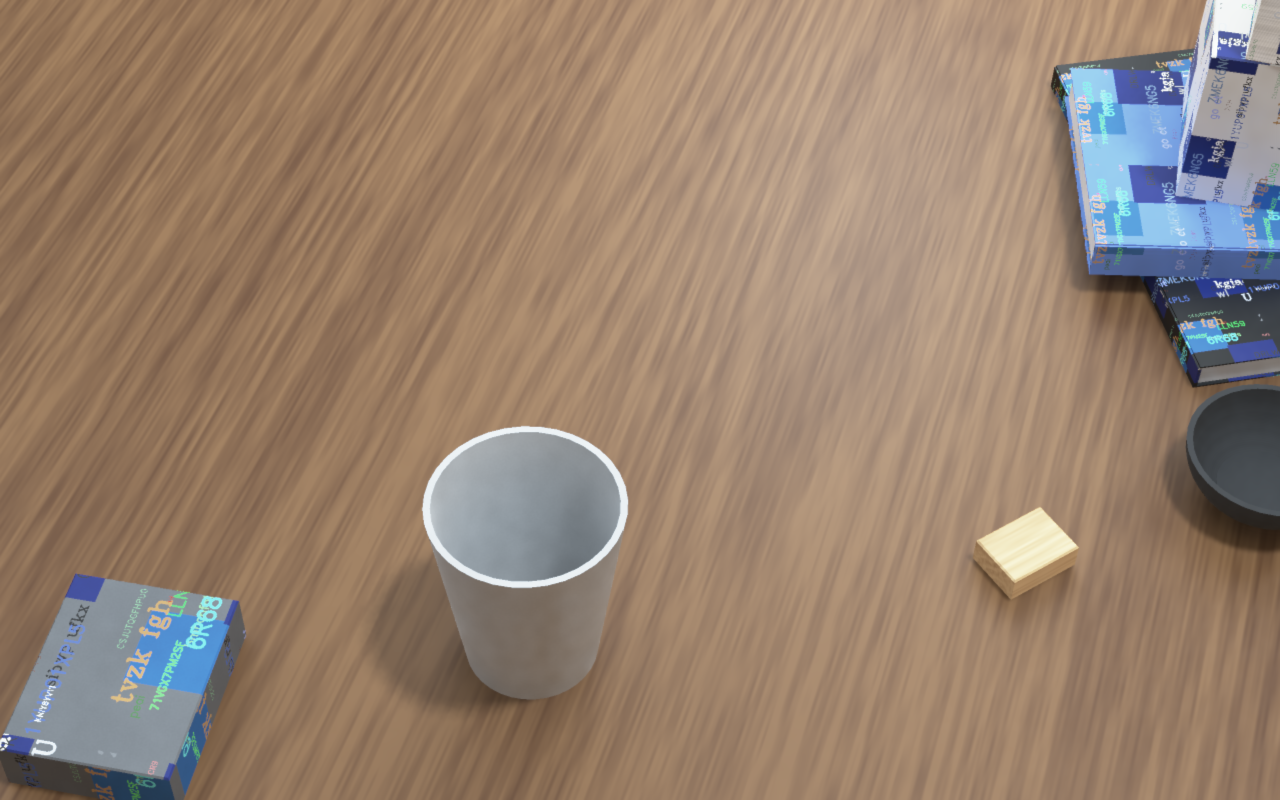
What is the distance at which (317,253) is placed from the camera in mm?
1183

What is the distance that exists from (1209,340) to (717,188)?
275 mm

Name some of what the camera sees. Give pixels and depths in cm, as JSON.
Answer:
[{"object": "cup", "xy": [527, 534], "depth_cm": 101.1}, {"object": "box", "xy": [123, 691], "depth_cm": 96.8}]

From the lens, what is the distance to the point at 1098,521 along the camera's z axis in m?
1.069

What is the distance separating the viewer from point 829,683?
1.007m

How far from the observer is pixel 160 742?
0.951m

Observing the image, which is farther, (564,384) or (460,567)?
(564,384)

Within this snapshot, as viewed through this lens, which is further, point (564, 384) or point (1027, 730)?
point (564, 384)

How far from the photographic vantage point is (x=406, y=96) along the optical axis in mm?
1265

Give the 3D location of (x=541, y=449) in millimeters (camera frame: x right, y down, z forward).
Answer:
(-43, 22, 975)

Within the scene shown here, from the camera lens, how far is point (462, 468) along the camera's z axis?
0.967 meters

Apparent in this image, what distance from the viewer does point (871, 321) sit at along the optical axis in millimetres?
1154

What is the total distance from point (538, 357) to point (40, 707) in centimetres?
31.1

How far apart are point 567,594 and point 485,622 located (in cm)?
4.3

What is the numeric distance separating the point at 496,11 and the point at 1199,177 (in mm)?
423

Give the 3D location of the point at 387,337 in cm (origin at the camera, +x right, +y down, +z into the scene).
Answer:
(-12.9, -3.2, 114.4)

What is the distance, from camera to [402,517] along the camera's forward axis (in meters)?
1.067

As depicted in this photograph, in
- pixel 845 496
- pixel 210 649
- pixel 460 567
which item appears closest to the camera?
pixel 460 567
